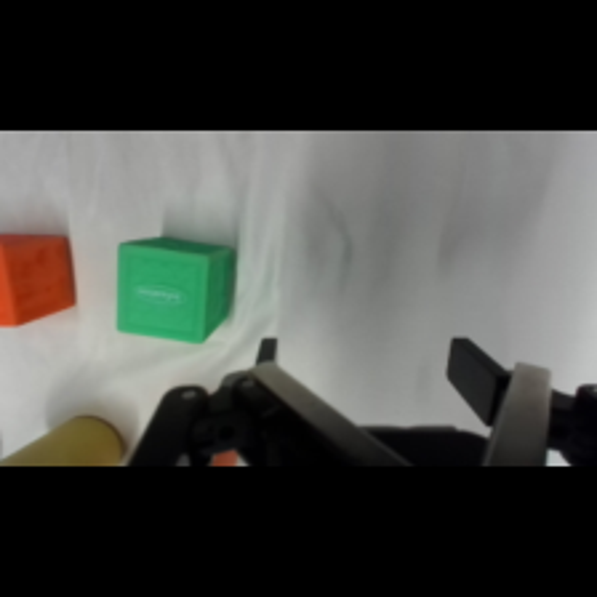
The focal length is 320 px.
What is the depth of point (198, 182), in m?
0.22
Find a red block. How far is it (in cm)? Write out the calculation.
Location: (35, 278)
Opposite edges: (37, 235), (37, 318)
Apparent span = 318 - 235 = 83 px
Actual span ≈ 5.7 cm
Distance = focal length × actual span / apparent span = 320 × 5.7 / 83 = 22.0 cm
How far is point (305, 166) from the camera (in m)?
0.22
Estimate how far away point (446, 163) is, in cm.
21.1
